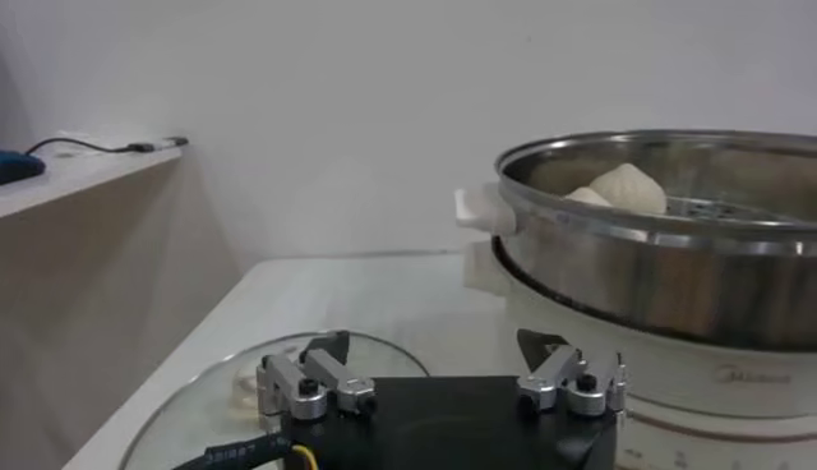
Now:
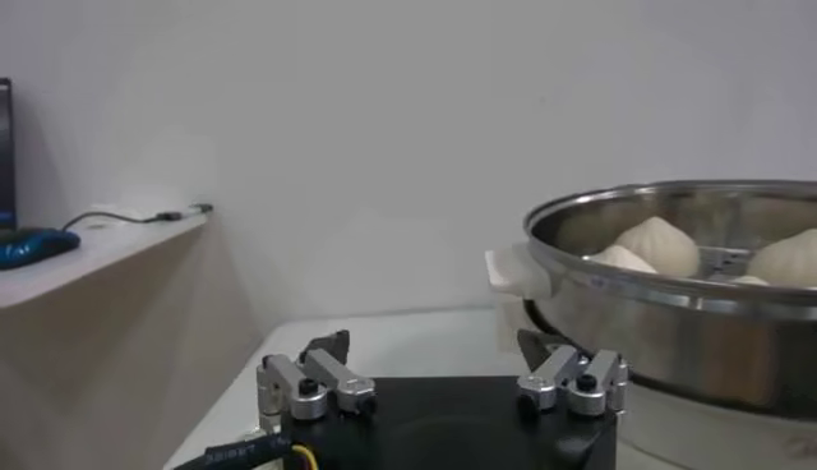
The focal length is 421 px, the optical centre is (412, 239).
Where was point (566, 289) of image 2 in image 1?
[531, 225]
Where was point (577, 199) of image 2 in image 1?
[552, 144]
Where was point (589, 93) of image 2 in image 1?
[577, 38]
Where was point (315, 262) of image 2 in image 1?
[293, 201]
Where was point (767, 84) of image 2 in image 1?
[755, 38]
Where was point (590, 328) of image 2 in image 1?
[550, 264]
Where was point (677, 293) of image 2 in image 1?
[636, 227]
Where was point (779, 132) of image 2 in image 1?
[760, 88]
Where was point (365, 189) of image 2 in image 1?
[345, 128]
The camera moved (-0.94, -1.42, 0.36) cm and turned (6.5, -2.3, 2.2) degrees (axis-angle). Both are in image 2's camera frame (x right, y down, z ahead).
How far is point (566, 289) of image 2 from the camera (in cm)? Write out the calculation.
In image 1: (531, 225)
Lens distortion: small
With the camera's turn undone = (531, 225) rotated by (-6.5, 2.3, -2.2) degrees = (550, 268)
Disparity in y = 268 - 289 = -21 px
Pixels from centre = 268 - 239 = 29 px
Depth = (focal length * move down - pixels from centre * move ahead) / disparity = (421 * (-1.42) - 29 * 0.36) / (-21) = (-597.82 - 10.44) / (-21) = -608.26 / (-21) = 29.0 cm
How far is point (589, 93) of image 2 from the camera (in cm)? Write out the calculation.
In image 1: (577, 38)
Lens distortion: small
With the camera's turn undone = (577, 38) rotated by (-6.5, 2.3, -2.2) degrees = (582, 85)
Disparity in y = 85 - 93 = -8 px, too small to triangulate
Depth ~ 59.7 cm
